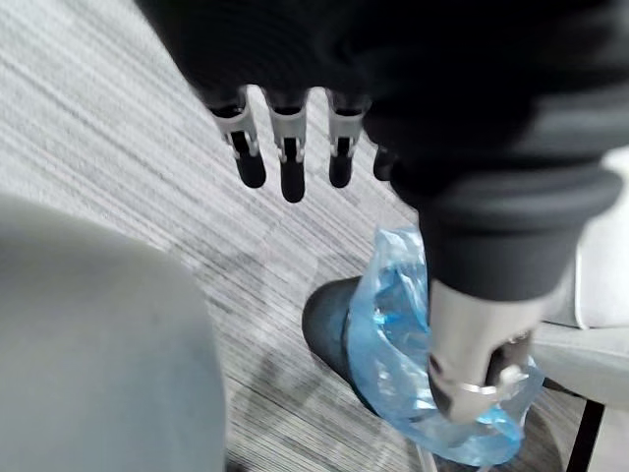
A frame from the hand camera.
I'd like to know the distance between pixel x=588, y=243 and pixel x=18, y=81. Give it in mm. 940 millimetres.
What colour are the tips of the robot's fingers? The fingertips are black.
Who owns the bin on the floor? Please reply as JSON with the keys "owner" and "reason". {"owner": null, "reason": "The photo doesn't show who owns the bin."}
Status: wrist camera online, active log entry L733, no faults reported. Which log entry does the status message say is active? The active log entry is L733.
Please tell me the depth of pixel x=325, y=226 as seen from the camera. Give it in mm. 638 millimetres.
Depth check: is the crumpled blue bag at pixel x=403, y=365 in front of pixel x=337, y=315 from the camera's point of view? Yes.
Let me check the distance from the crumpled blue bag at pixel x=403, y=365 to pixel x=337, y=315. Give it in mm. 195 millimetres.
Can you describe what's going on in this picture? A robotic hand with black and silver fingers hangs over a floor with a streaky grey pattern. Below it is a dark bin with a thin, see-through blue plastic liner. A smooth grey surface fills the lower left, and some white or pale furniture is at the right.
